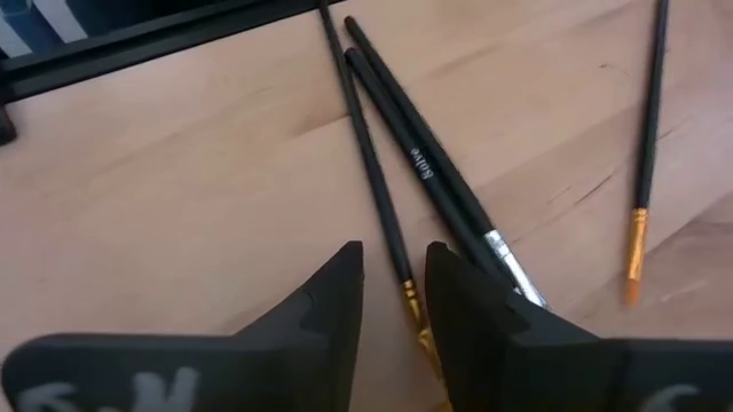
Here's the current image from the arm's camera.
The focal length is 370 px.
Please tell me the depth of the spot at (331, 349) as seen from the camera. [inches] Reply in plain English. 2.2 inches or so.
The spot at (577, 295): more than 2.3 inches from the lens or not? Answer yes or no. yes
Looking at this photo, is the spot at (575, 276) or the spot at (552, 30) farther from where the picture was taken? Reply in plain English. The spot at (552, 30), by depth.
